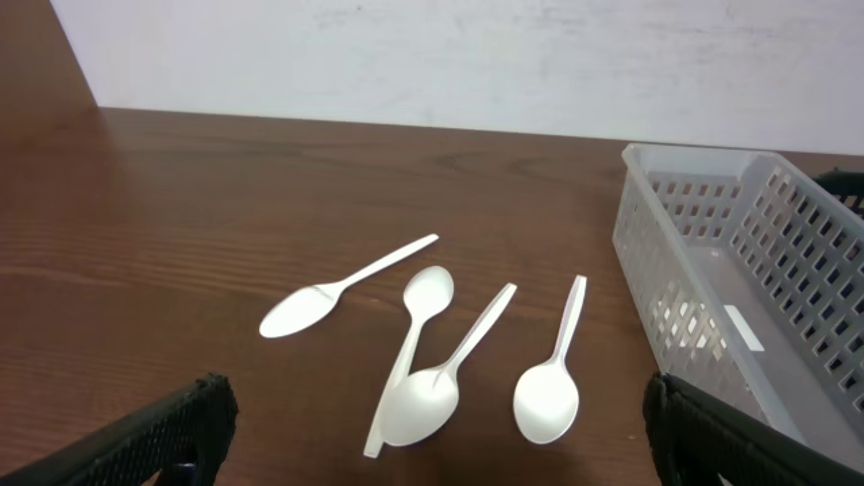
how much to nudge the hand left or right for the white spoon at x=424, y=397 0.2 inches left
How far forward of the tool tip is the container at x=739, y=242, along the tool axis? approx. 10.3 inches
How far is it, along the gripper's heading, from the fingertips to the white spoon at x=424, y=397? approx. 4.9 inches
Relative to my fingertips, how far to the side is the container at x=739, y=242? 10.2 inches right
